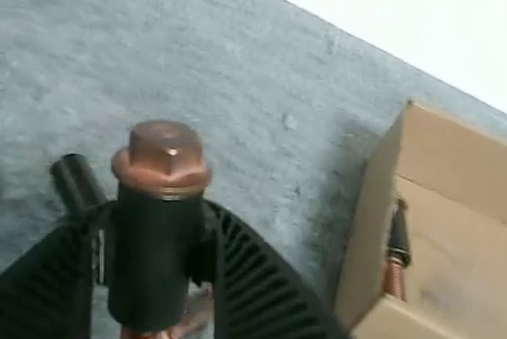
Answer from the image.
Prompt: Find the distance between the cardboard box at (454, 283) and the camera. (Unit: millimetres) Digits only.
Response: 268

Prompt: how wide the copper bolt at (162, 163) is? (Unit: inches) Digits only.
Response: 0.8

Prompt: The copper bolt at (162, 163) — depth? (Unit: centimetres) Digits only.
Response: 10.9

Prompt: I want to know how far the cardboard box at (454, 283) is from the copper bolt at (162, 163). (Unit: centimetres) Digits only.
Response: 22.7

